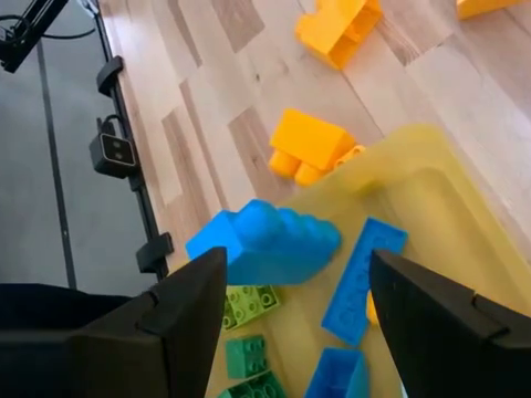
Looking at the fingertips, which is closer: the blue block @ (263, 240) or the yellow-orange block @ (313, 140)?
A. the blue block B. the yellow-orange block
Answer: A
